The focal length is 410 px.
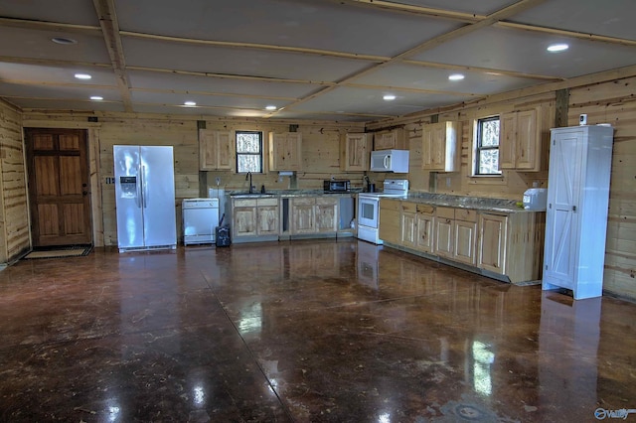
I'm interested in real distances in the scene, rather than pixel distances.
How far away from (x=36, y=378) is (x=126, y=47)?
105 inches

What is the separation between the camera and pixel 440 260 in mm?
6309

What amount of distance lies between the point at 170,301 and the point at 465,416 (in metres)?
3.16

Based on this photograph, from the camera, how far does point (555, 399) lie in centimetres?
252

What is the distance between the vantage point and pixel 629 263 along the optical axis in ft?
14.5

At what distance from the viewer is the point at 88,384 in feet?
8.84

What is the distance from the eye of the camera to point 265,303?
4.32m

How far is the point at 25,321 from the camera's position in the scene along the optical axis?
3803 millimetres

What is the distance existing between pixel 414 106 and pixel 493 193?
1957 mm

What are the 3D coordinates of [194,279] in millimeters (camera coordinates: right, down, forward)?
(-1570, 864, 5254)

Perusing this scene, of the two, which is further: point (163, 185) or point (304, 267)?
point (163, 185)

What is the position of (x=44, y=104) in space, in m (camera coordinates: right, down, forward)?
(-4.41, -1.72, 6.67)

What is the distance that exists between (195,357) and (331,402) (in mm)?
1155

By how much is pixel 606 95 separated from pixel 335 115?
4.50 meters

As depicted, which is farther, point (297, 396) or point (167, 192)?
point (167, 192)

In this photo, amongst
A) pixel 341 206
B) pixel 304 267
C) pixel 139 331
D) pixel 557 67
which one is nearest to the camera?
pixel 139 331

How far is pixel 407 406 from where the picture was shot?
244cm

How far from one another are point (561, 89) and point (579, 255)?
201 cm

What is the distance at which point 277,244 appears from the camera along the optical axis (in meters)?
7.76

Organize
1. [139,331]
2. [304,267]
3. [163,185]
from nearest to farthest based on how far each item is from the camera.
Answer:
[139,331] < [304,267] < [163,185]

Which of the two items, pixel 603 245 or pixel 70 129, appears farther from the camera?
pixel 70 129

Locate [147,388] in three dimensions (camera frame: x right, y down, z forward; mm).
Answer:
(-1089, 1134, 2646)

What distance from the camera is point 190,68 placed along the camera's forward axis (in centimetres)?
434
